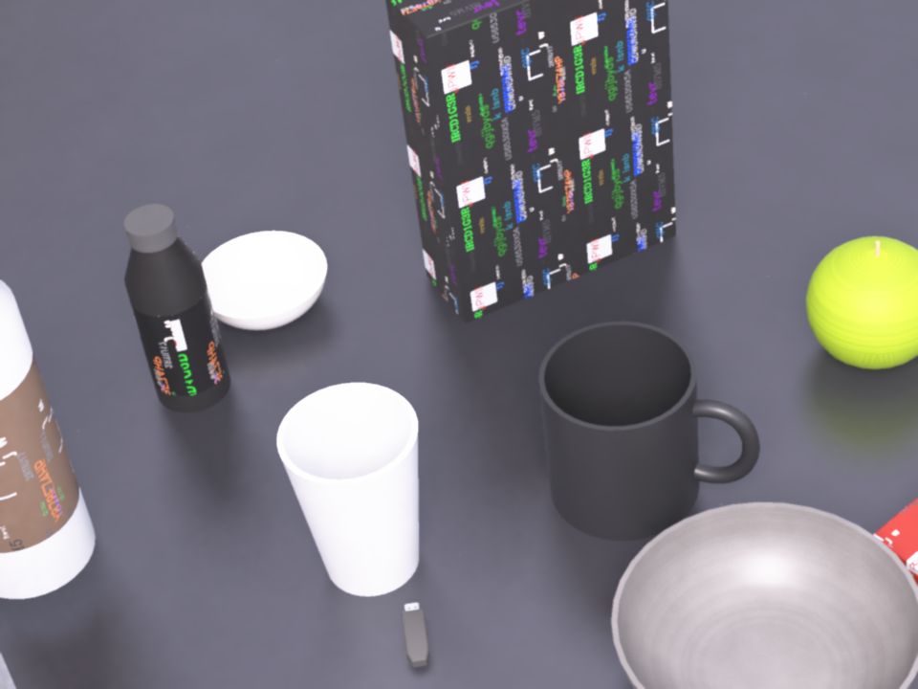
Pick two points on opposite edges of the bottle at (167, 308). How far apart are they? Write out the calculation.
Actual size ≈ 4.7 cm
Endpoints: (135, 318), (210, 297)
Size in pixels = sqrt((210 - 135)^2 + (318 - 297)^2) = 78 px
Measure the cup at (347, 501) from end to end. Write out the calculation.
Actual size ≈ 12.1 cm
Endpoints: (346, 384), (349, 592)
Size in pixels = sqrt((349 - 346)^2 + (592 - 384)^2) = 208 px
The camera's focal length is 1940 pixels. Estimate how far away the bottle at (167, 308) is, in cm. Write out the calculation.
Distance from the camera = focal length * actual size / size in pixels = 1940 * 4.7 / 78 = 116.9 cm
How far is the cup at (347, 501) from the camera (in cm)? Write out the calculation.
Distance from the camera = focal length * actual size / size in pixels = 1940 * 12.1 / 208 = 112.9 cm
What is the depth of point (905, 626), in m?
1.012
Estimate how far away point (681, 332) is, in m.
1.238
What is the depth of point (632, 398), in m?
1.154
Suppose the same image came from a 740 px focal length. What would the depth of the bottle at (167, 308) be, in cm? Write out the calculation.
Distance from the camera = focal length * actual size / size in pixels = 740 * 4.7 / 78 = 44.6 cm
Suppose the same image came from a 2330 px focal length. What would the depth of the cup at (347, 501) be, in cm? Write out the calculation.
Distance from the camera = focal length * actual size / size in pixels = 2330 * 12.1 / 208 = 135.5 cm
